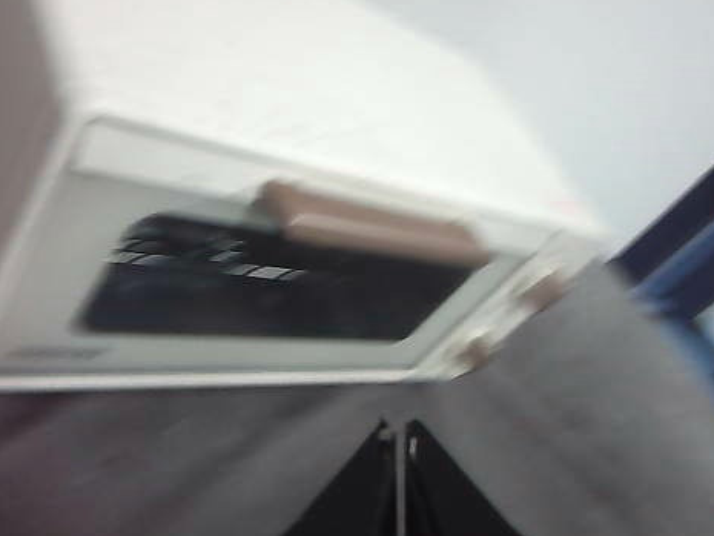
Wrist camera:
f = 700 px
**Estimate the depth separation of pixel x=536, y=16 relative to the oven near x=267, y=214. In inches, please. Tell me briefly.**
By about 26 in.

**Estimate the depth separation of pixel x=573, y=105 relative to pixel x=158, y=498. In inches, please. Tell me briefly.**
By about 31 in.

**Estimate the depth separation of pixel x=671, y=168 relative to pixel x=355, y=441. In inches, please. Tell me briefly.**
By about 38 in.

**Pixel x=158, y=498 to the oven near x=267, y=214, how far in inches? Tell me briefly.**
The distance is about 7 in.

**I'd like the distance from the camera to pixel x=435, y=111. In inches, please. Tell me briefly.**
Roughly 17 in.

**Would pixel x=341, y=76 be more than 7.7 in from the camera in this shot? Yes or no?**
Yes

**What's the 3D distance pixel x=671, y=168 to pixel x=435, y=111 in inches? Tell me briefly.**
Around 48 in, point to point.

